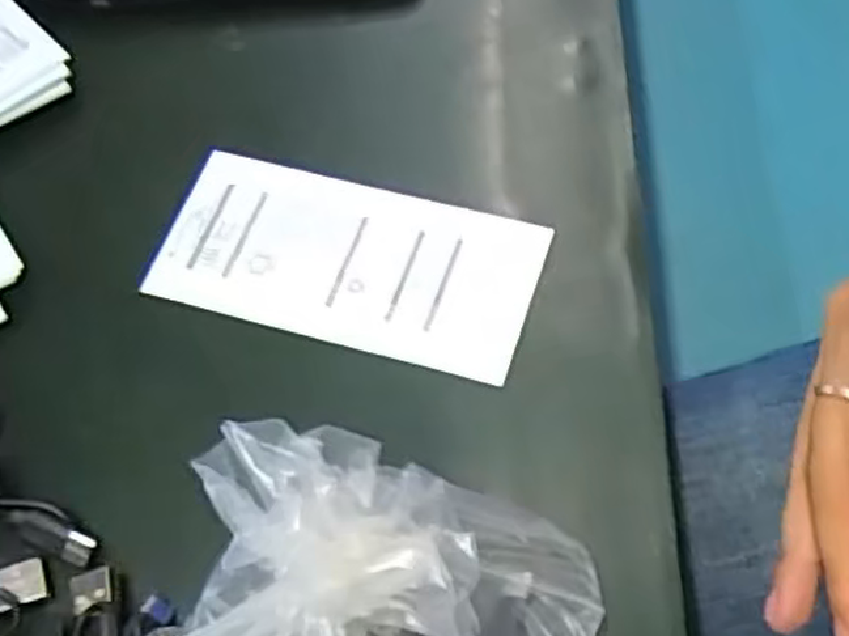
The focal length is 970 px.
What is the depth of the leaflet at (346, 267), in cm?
30.8
